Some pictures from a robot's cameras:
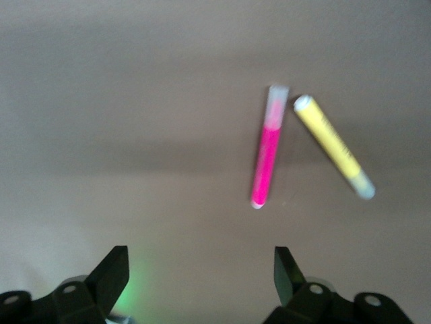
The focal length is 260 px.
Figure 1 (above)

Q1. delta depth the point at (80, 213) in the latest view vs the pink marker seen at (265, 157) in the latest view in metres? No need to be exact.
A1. Approximately 0.09 m

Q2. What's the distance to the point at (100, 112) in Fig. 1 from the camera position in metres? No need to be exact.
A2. Approximately 0.25 m

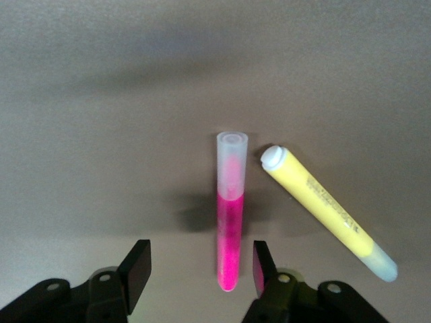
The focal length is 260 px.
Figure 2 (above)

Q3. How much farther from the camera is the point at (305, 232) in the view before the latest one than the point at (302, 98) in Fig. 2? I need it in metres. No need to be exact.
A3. 0.20 m

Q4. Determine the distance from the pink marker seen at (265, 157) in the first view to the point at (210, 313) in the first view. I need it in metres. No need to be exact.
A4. Approximately 0.34 m

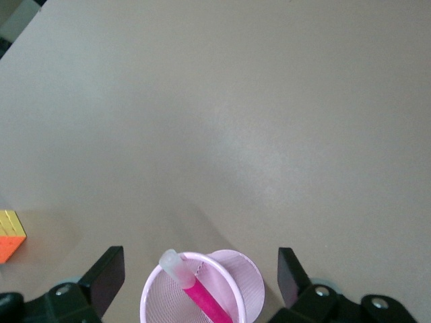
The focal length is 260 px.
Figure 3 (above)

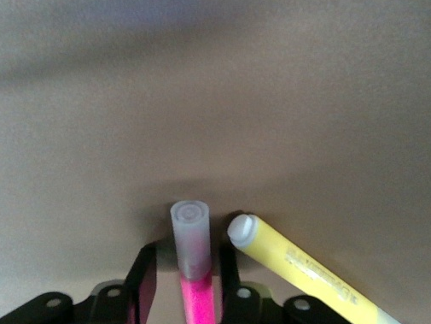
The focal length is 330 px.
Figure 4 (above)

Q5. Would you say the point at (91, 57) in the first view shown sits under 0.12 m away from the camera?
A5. No

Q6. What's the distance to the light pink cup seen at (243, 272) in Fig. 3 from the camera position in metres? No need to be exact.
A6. Approximately 0.24 m

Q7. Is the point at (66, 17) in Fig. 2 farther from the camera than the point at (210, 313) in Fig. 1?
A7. No

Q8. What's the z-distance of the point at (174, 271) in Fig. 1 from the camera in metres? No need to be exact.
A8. Approximately 0.39 m

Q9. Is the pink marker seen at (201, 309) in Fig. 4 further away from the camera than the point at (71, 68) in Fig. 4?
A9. Yes

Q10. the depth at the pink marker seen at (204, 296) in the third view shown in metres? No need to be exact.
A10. Approximately 0.23 m

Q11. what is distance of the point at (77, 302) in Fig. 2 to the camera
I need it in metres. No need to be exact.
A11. Approximately 0.10 m

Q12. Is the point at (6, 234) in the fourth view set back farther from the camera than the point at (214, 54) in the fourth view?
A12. Yes

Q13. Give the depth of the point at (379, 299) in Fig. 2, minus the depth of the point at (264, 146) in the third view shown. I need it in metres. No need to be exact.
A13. -0.10 m

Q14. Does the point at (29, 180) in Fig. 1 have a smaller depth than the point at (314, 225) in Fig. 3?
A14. No

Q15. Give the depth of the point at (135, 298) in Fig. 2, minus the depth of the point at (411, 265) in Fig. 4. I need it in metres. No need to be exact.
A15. -0.03 m

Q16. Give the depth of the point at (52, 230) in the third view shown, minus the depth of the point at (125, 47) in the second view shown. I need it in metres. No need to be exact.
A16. 0.28 m

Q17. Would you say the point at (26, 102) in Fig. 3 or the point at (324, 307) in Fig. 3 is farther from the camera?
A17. The point at (26, 102) in Fig. 3

